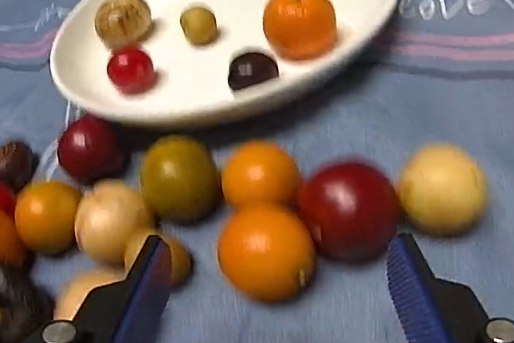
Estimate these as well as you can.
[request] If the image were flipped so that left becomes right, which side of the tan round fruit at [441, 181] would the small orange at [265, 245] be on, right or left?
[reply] right
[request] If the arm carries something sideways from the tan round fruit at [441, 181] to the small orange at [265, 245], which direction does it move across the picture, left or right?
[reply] left
